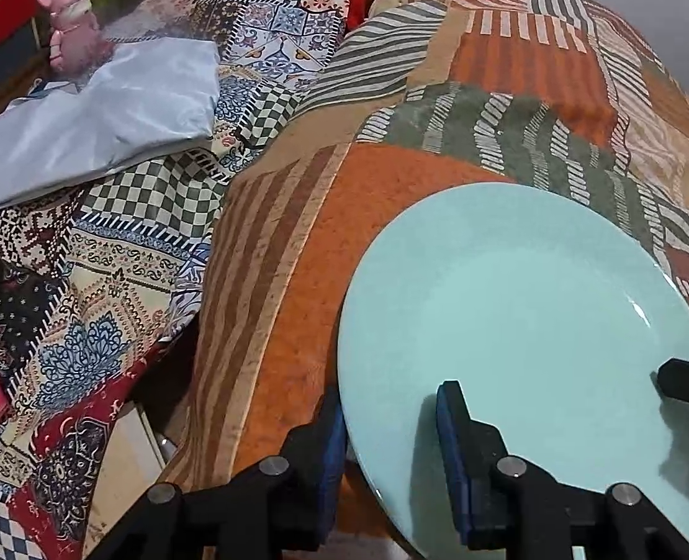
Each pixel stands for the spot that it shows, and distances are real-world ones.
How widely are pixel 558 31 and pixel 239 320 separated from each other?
503mm

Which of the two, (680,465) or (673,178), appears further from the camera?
(673,178)

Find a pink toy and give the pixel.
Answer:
[74, 28]

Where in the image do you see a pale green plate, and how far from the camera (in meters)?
(514, 333), 0.140 meters

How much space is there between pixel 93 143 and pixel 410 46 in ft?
1.184

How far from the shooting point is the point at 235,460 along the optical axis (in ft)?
0.374

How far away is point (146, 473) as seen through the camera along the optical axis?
0.193 m

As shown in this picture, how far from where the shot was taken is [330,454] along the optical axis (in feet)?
0.286

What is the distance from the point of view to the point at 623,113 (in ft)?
0.936

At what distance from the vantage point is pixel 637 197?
21.3 cm

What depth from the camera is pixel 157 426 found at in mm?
230

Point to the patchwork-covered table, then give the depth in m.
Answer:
(521, 59), 0.298 m

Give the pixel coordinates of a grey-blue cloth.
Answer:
(86, 121)

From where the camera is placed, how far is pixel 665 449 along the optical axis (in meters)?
0.106

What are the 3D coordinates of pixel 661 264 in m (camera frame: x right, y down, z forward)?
(0.199, -0.013, 0.180)

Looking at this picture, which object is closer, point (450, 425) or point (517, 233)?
point (450, 425)

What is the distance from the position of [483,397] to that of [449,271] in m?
0.052

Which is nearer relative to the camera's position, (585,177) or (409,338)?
(409,338)

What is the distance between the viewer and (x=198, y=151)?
1.280 ft

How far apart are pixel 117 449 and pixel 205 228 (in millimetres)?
250

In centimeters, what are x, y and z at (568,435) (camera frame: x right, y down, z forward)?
(8.1, 5.7, 11.4)
